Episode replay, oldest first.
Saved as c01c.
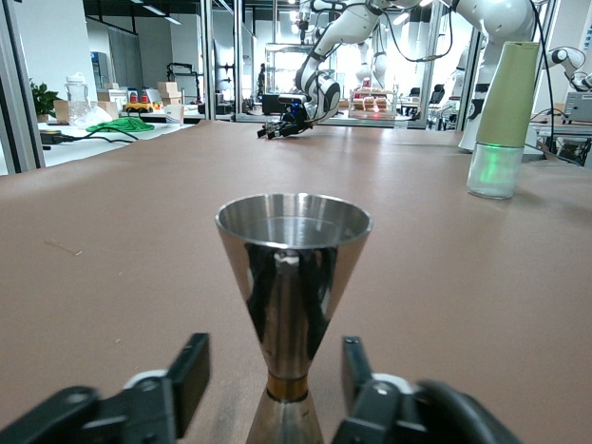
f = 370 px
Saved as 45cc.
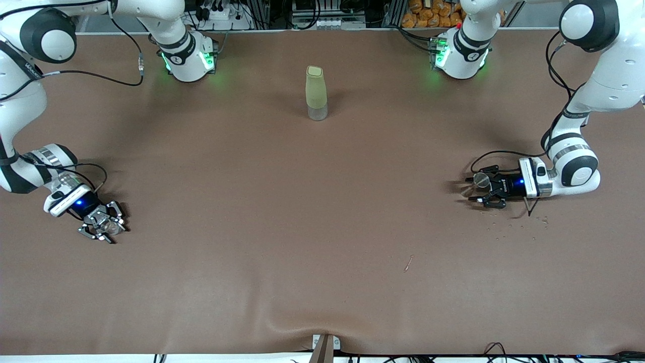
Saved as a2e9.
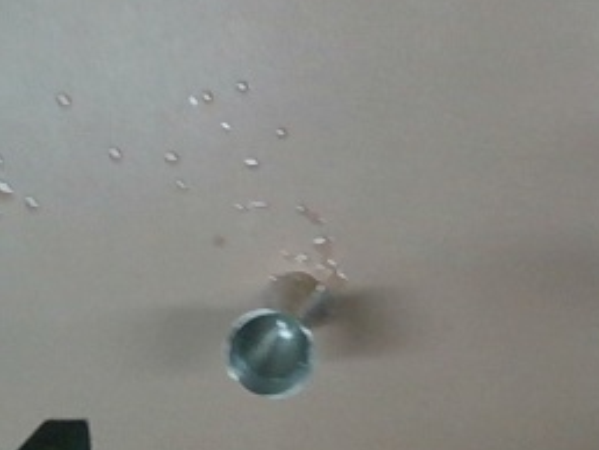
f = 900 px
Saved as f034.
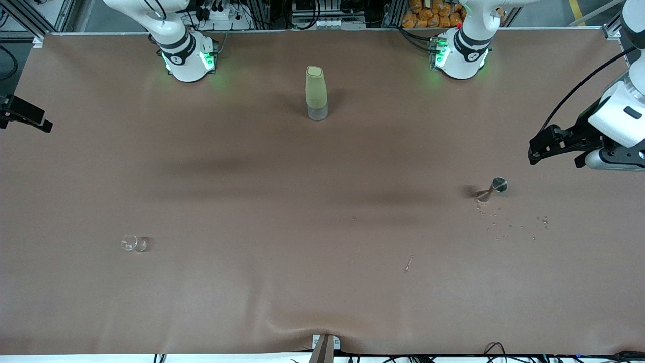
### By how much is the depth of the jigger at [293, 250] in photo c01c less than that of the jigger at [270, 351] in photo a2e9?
43.0 centimeters.

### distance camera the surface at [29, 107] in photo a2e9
61.1 centimeters.

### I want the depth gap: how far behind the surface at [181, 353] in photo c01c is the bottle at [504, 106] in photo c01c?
41.5 centimeters.

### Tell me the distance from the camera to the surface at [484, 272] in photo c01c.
34.1 centimeters.

